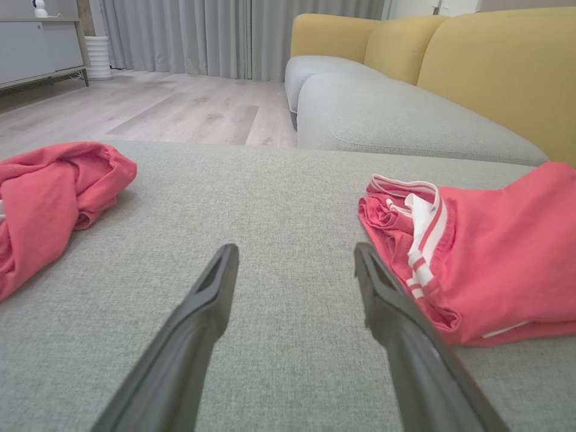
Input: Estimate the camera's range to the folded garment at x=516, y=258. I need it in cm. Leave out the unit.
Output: 18.7
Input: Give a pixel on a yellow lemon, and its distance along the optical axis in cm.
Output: No yellow lemon in view
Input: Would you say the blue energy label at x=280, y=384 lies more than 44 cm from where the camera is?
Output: No blue energy label visible
